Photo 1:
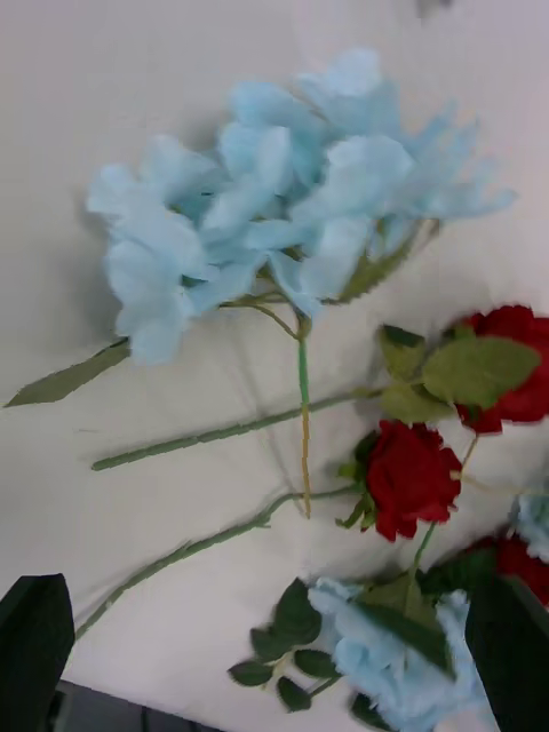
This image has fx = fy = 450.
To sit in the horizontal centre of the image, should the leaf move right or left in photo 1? left
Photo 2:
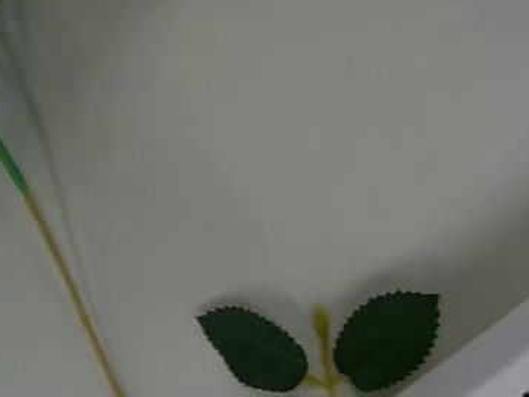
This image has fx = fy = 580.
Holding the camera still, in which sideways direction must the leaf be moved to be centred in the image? left
